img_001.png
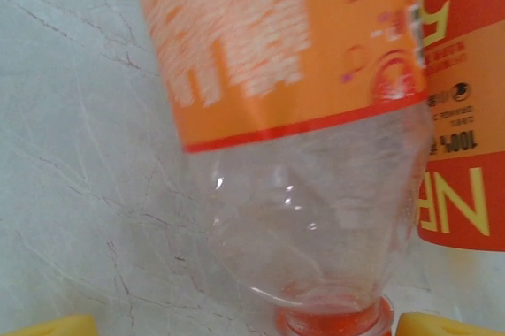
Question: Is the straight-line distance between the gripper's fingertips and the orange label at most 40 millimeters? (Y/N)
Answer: N

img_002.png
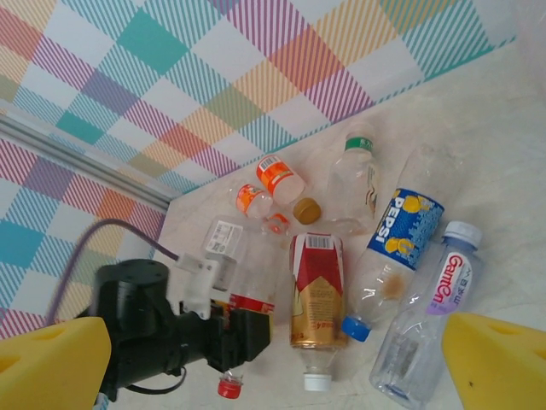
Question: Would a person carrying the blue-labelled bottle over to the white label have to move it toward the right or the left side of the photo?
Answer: left

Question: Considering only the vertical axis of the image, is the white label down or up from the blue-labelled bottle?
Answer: down

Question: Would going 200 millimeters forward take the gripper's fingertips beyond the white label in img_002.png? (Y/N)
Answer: N

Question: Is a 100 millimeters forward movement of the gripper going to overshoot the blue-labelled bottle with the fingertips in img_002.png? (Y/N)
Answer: N

